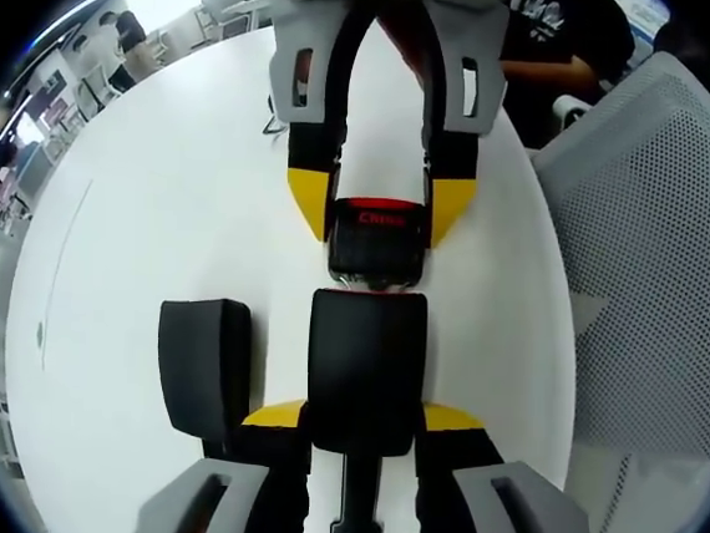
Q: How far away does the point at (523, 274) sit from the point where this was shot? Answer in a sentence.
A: The scene depth at the point at (523, 274) is 5.2 inches.
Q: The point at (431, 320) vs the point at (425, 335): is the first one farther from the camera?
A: Yes.
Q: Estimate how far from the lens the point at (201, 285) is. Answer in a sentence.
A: The point at (201, 285) appears at a camera distance of 5.7 inches.
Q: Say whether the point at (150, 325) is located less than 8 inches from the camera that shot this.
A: Yes.
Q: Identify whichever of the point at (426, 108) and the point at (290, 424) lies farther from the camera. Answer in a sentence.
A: Comparing the point at (290, 424) and the point at (426, 108), the more distant object is the point at (426, 108).
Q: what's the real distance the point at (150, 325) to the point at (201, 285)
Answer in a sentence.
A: The point at (150, 325) and the point at (201, 285) sit about 2.1 inches from each other.
